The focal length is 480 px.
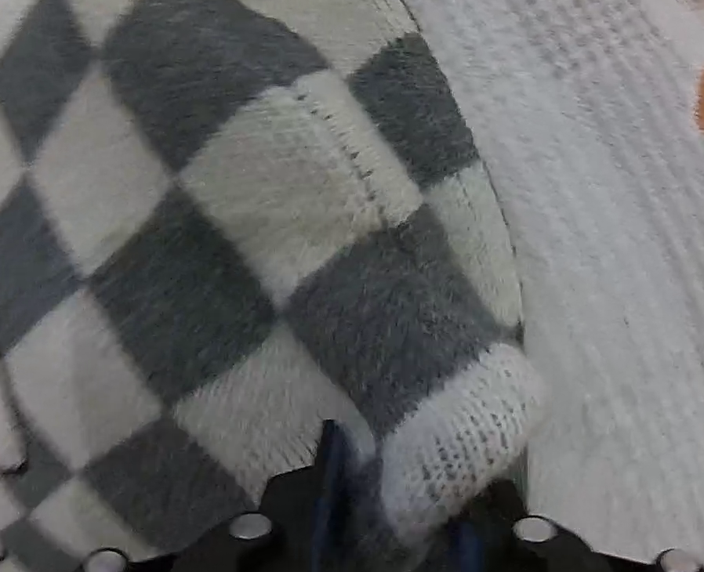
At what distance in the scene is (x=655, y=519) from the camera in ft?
0.46

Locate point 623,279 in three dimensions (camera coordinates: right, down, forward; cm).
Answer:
(8.9, -0.3, 14.2)

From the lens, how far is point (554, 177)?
0.14 meters

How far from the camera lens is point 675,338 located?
0.455ft

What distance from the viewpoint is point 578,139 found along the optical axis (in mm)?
143

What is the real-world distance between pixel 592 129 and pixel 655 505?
0.14m

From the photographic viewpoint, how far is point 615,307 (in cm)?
14.3

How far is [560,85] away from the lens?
0.470 ft

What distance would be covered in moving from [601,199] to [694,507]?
4.90 inches

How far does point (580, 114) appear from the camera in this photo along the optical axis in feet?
0.47

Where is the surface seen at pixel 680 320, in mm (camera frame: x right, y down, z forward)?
(112, 11, 138)

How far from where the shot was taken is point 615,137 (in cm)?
14.0

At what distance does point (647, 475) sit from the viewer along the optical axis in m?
0.14

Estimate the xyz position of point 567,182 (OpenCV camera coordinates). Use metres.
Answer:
(0.070, -0.035, 0.145)

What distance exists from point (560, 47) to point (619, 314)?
95 millimetres

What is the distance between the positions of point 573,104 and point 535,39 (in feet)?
0.09
